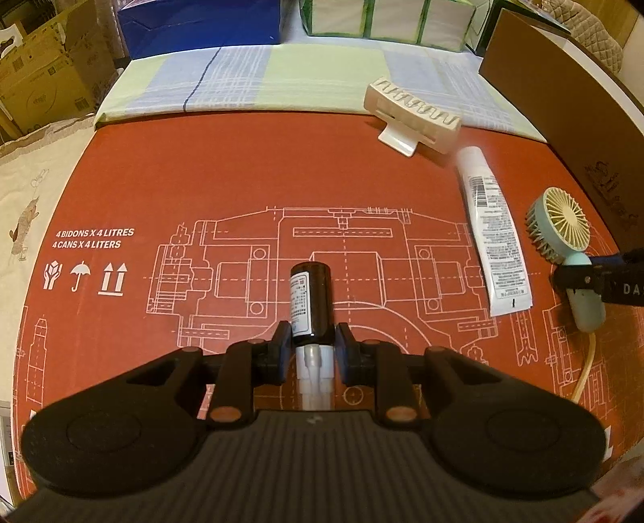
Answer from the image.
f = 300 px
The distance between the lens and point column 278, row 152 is 23.6 centimeters.
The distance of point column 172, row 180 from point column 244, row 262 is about 10.1 centimeters.
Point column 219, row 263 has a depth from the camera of 19.0 centimeters.
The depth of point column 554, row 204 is 19.1 centimeters.
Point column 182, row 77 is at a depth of 28.0 centimeters.
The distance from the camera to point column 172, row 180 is 22.0 centimeters.
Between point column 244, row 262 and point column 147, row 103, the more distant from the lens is point column 147, row 103.
